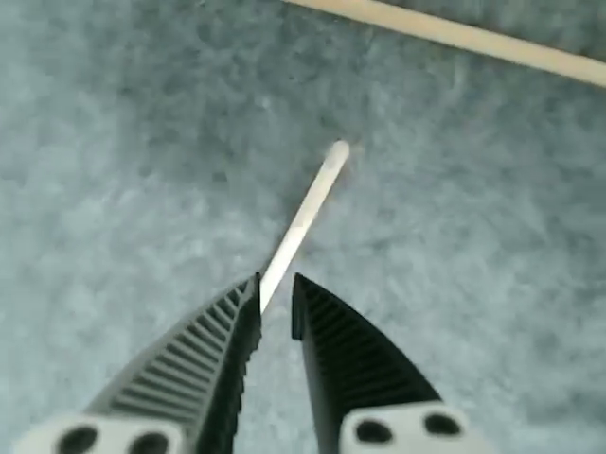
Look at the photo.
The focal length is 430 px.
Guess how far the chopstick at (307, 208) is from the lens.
~174 millimetres

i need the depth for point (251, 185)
~175 millimetres

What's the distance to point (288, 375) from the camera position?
~203 millimetres

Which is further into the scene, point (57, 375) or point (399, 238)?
point (57, 375)

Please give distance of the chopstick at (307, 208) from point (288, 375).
~84 millimetres

